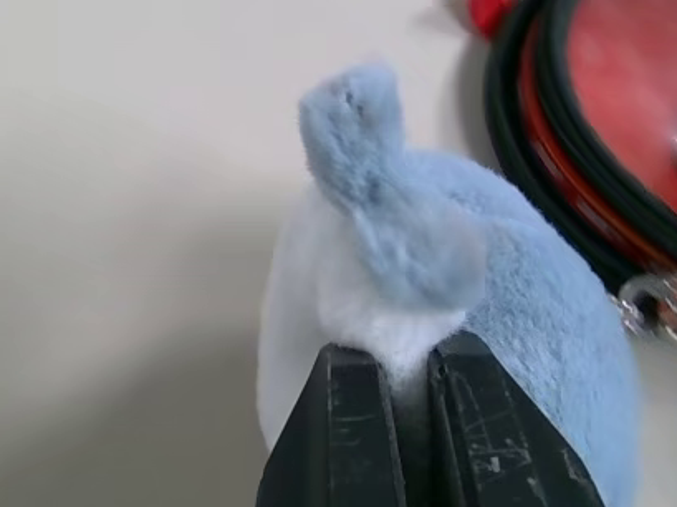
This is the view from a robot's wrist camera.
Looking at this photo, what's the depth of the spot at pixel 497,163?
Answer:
Roughly 19.3 centimeters
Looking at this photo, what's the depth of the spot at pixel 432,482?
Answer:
Roughly 7.4 centimeters
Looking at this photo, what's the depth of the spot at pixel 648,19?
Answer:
Roughly 21.1 centimeters
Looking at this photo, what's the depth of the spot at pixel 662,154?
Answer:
Roughly 18.2 centimeters
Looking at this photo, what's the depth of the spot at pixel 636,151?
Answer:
Roughly 18.0 centimeters
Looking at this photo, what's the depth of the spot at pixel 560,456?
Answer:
Roughly 6.6 centimeters
